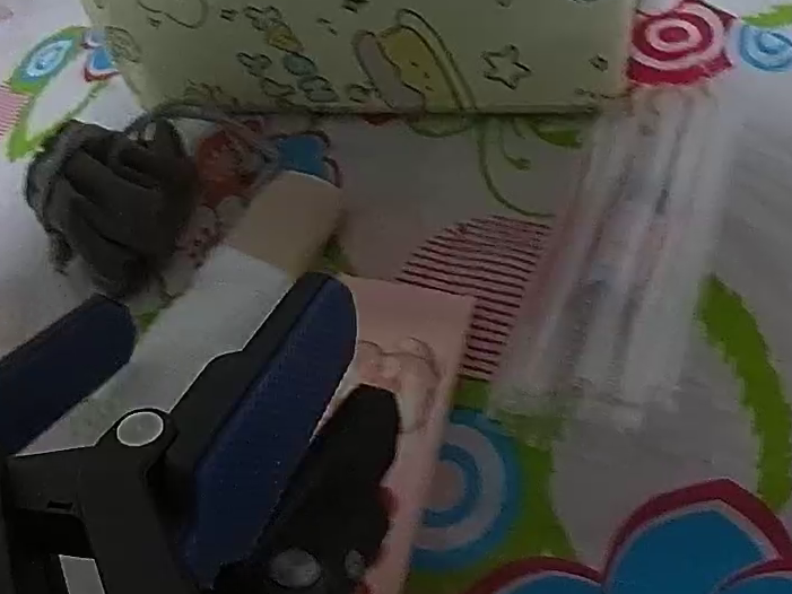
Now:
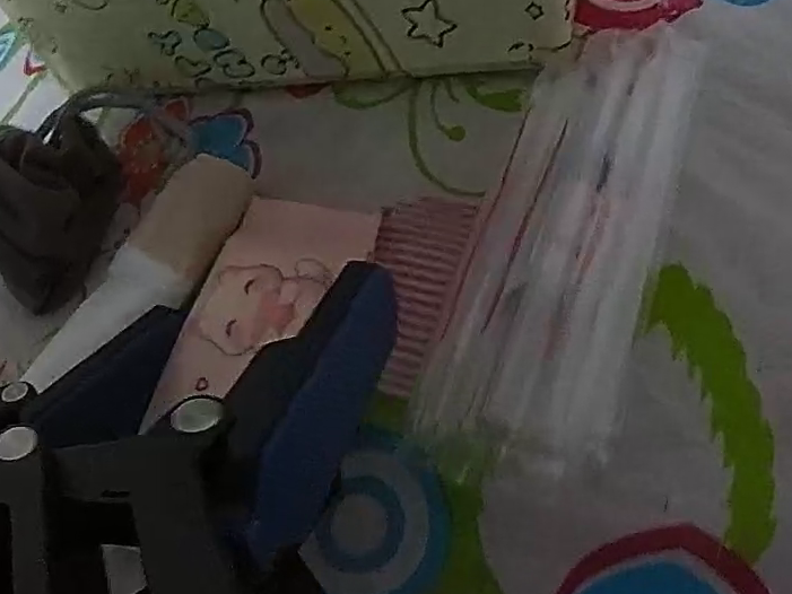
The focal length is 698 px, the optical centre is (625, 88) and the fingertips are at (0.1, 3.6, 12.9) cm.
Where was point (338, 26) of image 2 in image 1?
[423, 64]
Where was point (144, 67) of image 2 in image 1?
[226, 84]
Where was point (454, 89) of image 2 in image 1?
[519, 126]
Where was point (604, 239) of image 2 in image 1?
[665, 250]
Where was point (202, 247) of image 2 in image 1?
[304, 251]
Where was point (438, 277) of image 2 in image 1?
[514, 281]
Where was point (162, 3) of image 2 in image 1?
[258, 29]
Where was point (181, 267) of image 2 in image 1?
[285, 267]
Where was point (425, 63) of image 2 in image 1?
[496, 102]
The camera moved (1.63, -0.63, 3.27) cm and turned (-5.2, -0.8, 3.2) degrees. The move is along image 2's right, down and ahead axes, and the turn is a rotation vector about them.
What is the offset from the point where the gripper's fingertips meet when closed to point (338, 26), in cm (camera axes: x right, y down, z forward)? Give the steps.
In image 1: (423, 64)
Lens distortion: too large to triangulate
Depth ≈ 17.2 cm
Right of the camera ≈ -7.5 cm
Down from the camera ≈ -1.6 cm
From the fingertips = (right, down, depth) - fingertips = (-7.5, -1.6, 17.2) - (0.1, 3.6, 12.9) = (-7.6, -5.2, 4.3) cm
Between the fingers? no
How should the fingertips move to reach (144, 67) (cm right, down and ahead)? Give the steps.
In image 1: (226, 84)
Lens distortion: too large to triangulate
Depth ≈ 18.1 cm
Right of the camera ≈ -15.1 cm
Down from the camera ≈ -0.7 cm
From the fingertips = (right, down, depth) - fingertips = (-15.1, -0.7, 18.1) - (0.1, 3.6, 12.9) = (-15.2, -4.3, 5.2) cm
Between the fingers? no
